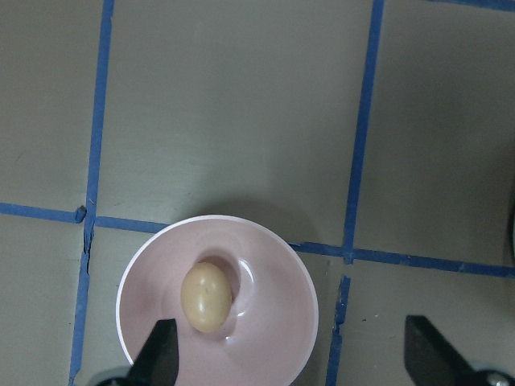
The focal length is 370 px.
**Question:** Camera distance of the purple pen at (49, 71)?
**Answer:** not visible

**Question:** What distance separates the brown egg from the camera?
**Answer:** 29.9 cm

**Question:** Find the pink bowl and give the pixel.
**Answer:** (278, 266)

